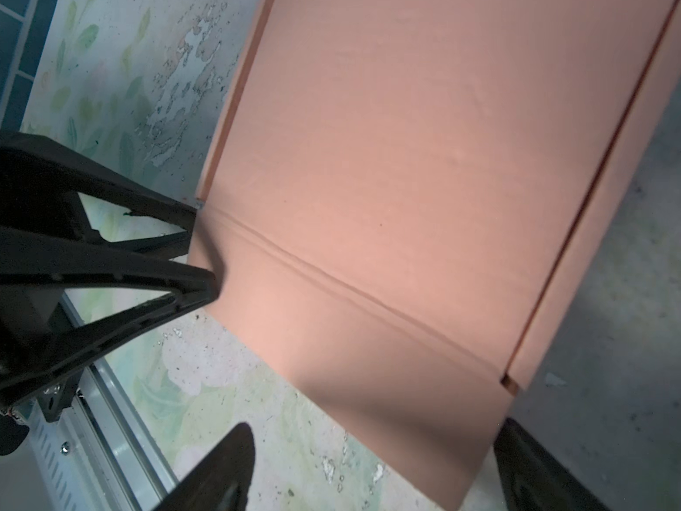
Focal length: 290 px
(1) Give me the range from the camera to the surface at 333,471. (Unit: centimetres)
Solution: 14.2cm
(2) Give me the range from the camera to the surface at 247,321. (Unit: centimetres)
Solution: 12.7cm
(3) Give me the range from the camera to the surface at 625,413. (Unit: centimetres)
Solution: 8.7cm
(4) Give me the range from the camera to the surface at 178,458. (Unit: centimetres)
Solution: 20.4cm
